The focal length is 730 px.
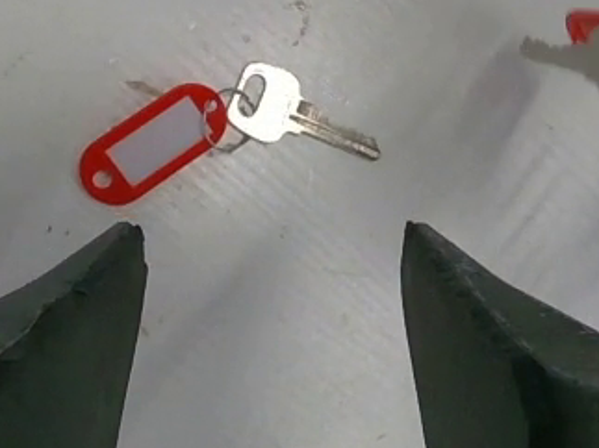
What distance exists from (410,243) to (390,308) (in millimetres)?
105

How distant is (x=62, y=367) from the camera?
0.094 metres

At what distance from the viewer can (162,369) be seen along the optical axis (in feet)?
0.742

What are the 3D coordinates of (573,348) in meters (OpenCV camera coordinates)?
(0.031, 0.014, 0.086)

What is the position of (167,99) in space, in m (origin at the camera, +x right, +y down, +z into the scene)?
(-0.041, -0.039, 0.222)

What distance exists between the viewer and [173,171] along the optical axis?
224 mm

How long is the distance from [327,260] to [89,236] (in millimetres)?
75

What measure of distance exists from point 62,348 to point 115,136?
135 millimetres

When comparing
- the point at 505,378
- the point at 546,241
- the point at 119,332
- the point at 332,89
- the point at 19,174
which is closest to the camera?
the point at 505,378

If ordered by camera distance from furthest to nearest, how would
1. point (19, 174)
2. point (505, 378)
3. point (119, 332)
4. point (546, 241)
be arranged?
point (546, 241)
point (19, 174)
point (119, 332)
point (505, 378)

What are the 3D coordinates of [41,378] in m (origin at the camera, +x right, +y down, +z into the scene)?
(-0.030, 0.018, 0.086)

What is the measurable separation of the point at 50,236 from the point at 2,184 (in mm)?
21

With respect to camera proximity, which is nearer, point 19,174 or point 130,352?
point 130,352

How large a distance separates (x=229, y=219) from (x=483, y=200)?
0.288 feet

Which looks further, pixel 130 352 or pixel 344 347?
pixel 344 347

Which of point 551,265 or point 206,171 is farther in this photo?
point 551,265

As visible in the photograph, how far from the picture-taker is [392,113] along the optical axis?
242 millimetres

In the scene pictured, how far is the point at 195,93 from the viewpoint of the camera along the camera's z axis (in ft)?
0.734

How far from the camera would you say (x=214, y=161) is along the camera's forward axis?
228 millimetres

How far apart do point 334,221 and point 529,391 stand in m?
0.163

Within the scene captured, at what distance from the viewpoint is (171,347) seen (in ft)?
0.743

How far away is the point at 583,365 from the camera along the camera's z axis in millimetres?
80

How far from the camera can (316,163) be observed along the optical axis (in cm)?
23.6
